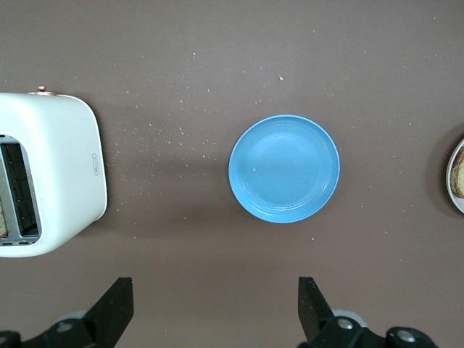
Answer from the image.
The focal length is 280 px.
Taking the white toaster as the fixed target, in which direction, right or left, must the blue plate located at (284, 163) travel within the frame?
[A] left [B] right
Answer: A
Is the width of the blue plate located at (284, 163) under 9.4 cm?
[A] No [B] Yes
Answer: A
